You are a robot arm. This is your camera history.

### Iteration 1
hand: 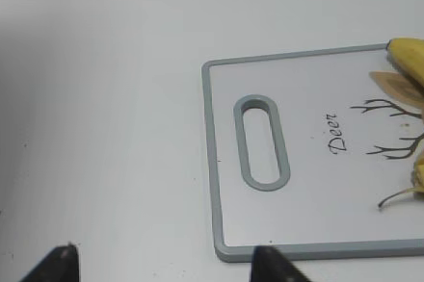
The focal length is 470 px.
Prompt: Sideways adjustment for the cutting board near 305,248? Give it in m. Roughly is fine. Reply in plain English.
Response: The horizontal offset in the image from the tool tip to the cutting board near 305,248 is 0.11 m right.


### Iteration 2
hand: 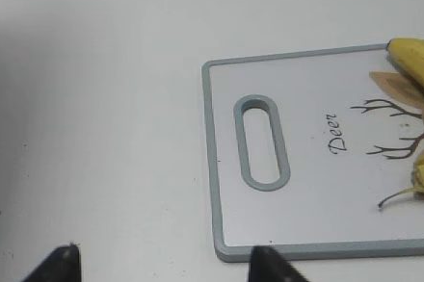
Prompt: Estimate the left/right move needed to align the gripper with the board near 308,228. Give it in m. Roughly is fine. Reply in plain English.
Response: The left/right displacement of the board near 308,228 relative to the tool tip is 0.11 m right.

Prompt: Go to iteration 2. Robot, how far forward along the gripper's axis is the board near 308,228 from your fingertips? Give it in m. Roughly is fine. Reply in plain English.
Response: Along the gripper's pointing direction, the board near 308,228 lies ahead of the fingertips by 0.21 m.

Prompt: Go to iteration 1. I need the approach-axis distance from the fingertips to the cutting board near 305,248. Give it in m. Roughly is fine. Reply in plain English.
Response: Along where the gripper points, the separation between its tips and the cutting board near 305,248 is 0.20 m.

